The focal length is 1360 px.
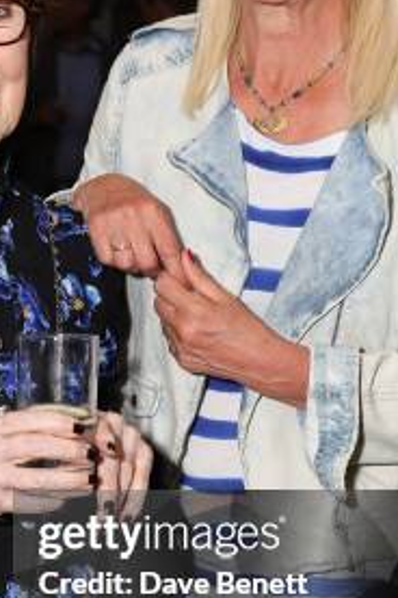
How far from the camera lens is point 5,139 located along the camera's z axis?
160cm

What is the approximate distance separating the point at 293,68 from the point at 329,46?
56 millimetres

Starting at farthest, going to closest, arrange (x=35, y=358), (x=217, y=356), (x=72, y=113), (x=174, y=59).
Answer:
(x=72, y=113), (x=174, y=59), (x=217, y=356), (x=35, y=358)

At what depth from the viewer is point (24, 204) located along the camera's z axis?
62.5 inches

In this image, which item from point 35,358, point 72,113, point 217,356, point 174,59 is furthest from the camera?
point 72,113

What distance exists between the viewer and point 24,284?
4.96ft

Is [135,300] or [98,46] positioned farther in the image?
[98,46]

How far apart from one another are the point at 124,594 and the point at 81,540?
17 cm

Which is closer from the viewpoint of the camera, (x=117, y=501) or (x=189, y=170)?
(x=117, y=501)

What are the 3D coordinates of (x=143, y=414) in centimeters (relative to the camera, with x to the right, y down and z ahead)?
(-7, 15, 173)

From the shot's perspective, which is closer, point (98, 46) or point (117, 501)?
point (117, 501)

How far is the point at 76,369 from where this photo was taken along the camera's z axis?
1270 millimetres

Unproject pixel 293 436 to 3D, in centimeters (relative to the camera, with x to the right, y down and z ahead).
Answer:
(11, 17, 166)

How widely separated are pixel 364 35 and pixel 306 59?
0.26 feet

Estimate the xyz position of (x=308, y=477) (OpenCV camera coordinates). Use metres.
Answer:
(0.13, 0.22, 1.67)

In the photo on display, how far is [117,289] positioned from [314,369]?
26cm

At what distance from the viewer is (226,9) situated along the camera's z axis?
1.80 metres

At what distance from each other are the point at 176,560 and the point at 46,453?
46 cm

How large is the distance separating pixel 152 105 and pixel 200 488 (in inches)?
20.1

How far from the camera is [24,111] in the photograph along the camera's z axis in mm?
1577

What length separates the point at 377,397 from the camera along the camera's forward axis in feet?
5.16

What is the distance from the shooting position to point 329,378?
1.56 meters

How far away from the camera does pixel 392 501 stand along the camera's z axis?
1688 mm
